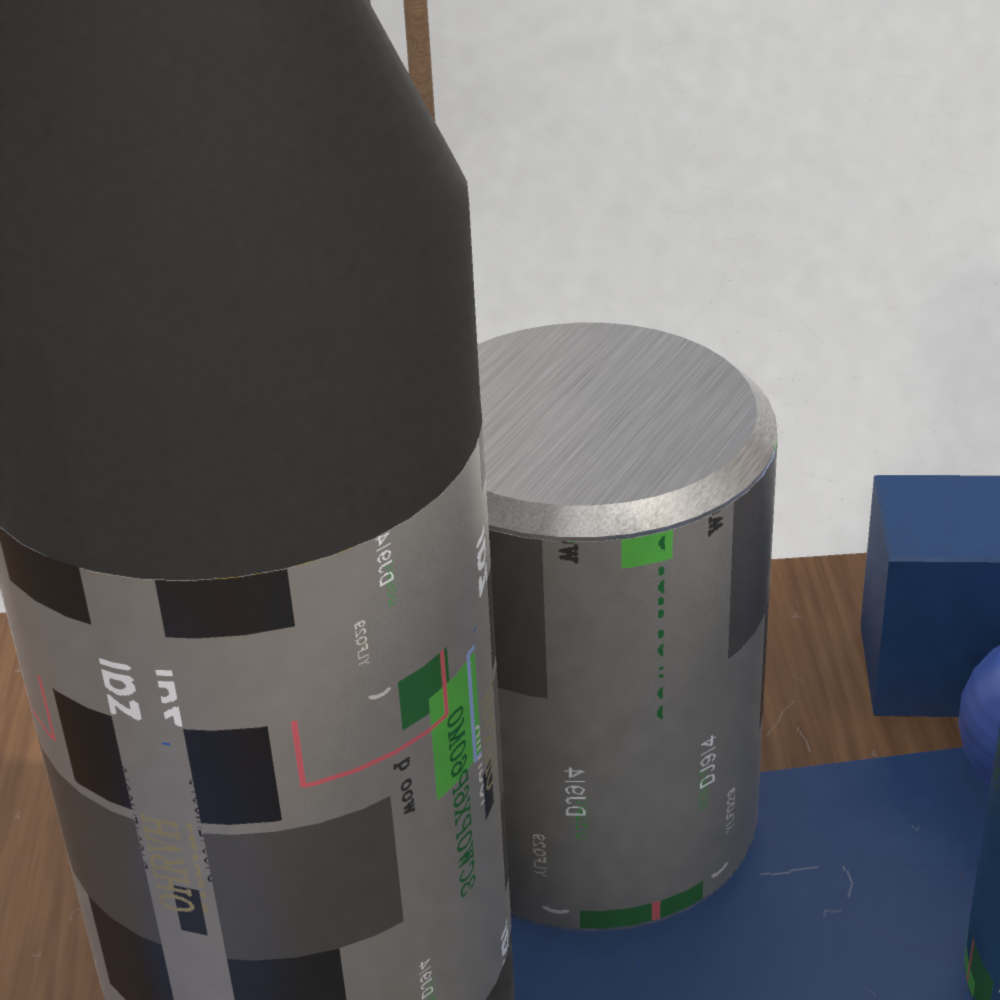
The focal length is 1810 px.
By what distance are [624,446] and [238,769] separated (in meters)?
0.11

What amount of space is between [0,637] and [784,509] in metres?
1.19

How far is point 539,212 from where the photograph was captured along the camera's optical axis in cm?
211.3

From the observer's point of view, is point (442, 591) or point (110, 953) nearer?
point (442, 591)

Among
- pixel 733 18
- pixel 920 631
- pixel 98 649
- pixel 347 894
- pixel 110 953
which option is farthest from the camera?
pixel 733 18

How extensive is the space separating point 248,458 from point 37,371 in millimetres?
28

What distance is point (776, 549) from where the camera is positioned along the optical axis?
1.56 m

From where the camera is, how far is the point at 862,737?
431 mm

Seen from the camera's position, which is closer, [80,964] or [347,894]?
[347,894]

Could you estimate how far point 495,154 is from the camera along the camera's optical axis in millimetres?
2252

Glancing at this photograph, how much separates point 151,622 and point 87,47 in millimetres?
77

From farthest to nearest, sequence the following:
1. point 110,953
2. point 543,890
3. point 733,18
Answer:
point 733,18 → point 543,890 → point 110,953

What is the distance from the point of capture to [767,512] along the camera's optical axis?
34.5 centimetres

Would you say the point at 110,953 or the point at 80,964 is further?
the point at 80,964

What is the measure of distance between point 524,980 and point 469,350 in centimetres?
16.9

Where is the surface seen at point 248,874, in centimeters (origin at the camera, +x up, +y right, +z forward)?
(-5.7, -3.8, 27.4)

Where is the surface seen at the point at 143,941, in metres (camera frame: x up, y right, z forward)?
(-0.071, -0.057, 0.290)

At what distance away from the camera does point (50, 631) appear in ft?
0.85

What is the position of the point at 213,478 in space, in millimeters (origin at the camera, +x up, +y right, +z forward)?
(3, -37, 233)

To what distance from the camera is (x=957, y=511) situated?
1.385 ft

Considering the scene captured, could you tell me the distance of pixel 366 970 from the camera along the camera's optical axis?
0.29 meters

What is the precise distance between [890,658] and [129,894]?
20.7 centimetres

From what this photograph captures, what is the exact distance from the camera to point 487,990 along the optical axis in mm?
320
